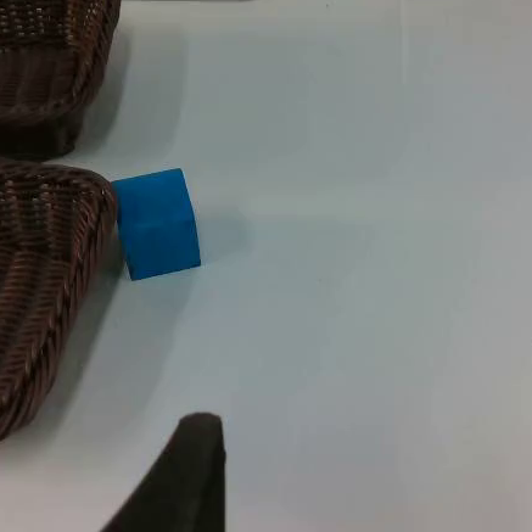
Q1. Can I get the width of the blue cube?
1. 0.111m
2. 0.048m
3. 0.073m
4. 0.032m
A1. 2

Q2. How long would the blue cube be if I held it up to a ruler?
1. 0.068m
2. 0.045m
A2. 1

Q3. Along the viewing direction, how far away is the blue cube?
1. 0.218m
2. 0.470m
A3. 2

